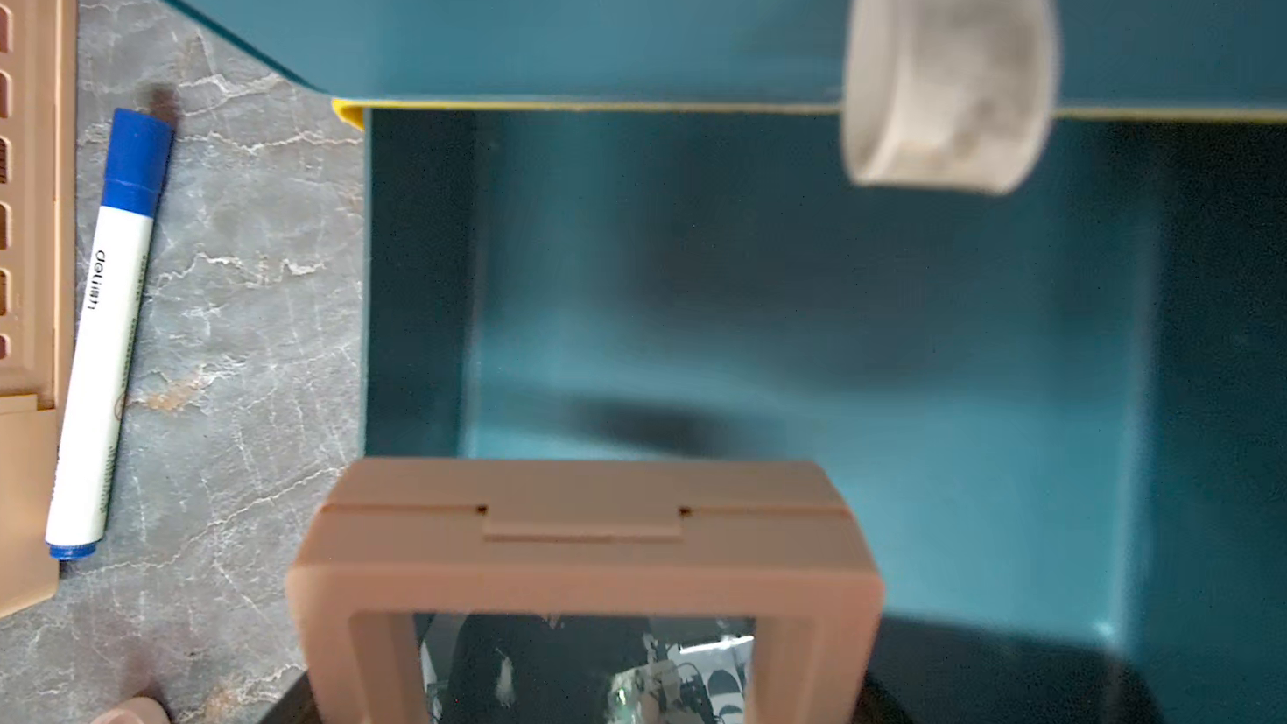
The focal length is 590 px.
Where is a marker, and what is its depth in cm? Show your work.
Location: (98, 339)
Endpoints: (69, 560), (145, 115)
Size in pixels = √((145 − 69)² + (560 − 115)²) = 451 px
Real size ≈ 14.4 cm
Distance = focal length × real size ÷ size in pixels = 590 × 14.4 ÷ 451 = 18.8 cm
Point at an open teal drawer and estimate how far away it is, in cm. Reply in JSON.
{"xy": [1024, 420], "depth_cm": 15.2}
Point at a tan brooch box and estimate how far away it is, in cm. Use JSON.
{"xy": [587, 558], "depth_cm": 6.6}
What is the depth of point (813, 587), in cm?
6.5
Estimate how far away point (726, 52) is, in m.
0.081
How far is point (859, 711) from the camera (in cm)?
7.8
